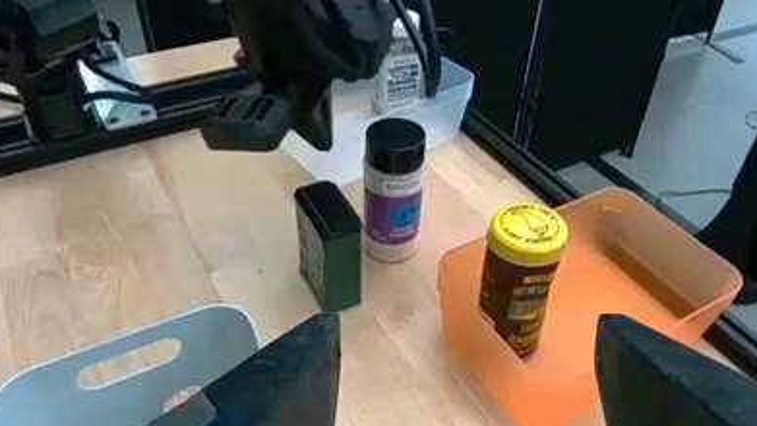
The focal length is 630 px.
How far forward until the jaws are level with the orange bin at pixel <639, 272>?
I'd say 360 millimeters.
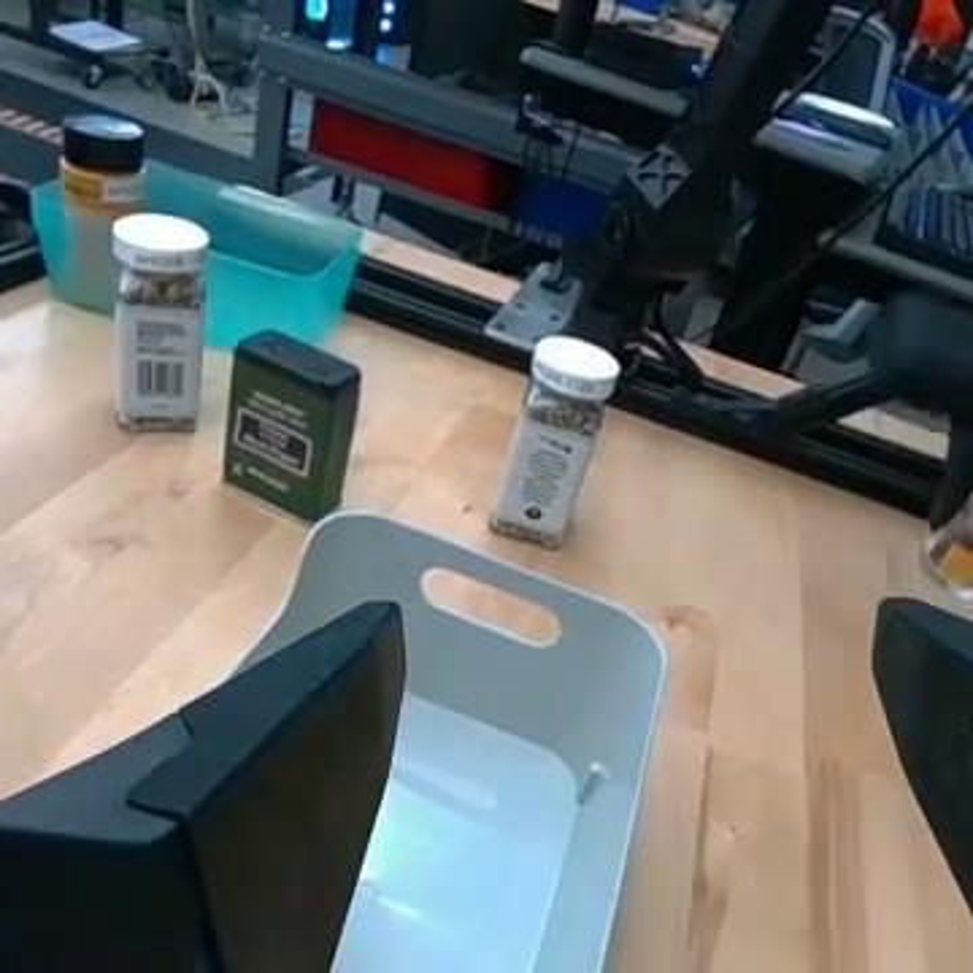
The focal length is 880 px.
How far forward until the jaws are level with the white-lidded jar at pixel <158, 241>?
I'd say 344 millimeters.
